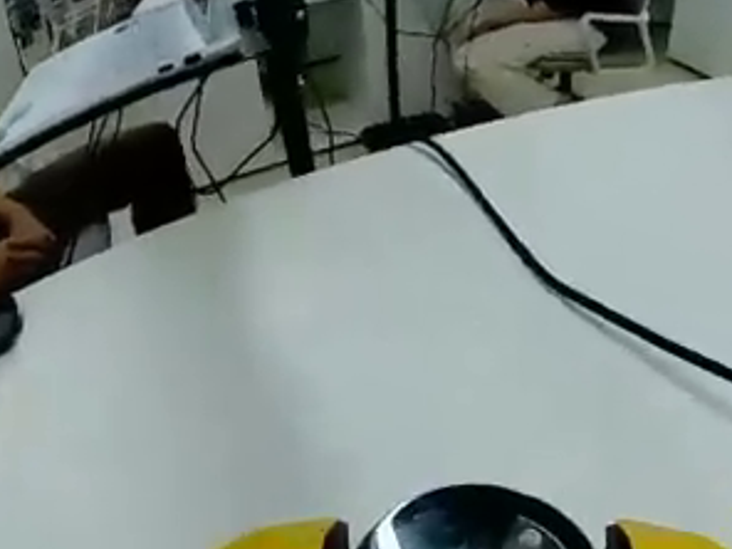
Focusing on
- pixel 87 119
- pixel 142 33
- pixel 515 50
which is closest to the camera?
pixel 87 119

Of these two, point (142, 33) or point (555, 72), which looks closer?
point (142, 33)

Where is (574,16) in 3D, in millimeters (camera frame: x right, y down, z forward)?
(683, -917, 1548)

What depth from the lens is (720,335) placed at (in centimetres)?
26.4

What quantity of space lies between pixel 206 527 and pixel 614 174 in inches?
16.00

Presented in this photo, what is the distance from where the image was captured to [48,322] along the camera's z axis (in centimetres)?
36.1

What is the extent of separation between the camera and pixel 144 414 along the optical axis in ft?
0.93

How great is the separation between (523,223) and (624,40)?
1654mm

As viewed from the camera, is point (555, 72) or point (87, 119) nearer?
point (87, 119)

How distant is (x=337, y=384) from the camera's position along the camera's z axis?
284 mm

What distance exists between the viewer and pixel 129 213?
104.1 cm

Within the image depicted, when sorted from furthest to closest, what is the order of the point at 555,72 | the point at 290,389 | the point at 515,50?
the point at 555,72
the point at 515,50
the point at 290,389

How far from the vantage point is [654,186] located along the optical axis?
0.39 m

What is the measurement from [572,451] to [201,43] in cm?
43.4

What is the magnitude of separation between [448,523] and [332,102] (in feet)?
7.86

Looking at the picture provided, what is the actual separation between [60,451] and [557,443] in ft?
0.95

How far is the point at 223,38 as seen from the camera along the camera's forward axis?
41.3cm

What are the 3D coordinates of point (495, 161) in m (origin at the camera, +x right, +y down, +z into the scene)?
(0.111, -0.100, 0.439)

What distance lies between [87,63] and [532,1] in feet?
5.30

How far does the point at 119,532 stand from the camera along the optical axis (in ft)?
0.75

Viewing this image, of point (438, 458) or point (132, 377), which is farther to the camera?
point (132, 377)

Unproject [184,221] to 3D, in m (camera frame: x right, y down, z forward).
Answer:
(-0.159, -0.046, 0.432)

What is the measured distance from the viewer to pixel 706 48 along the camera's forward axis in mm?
2422
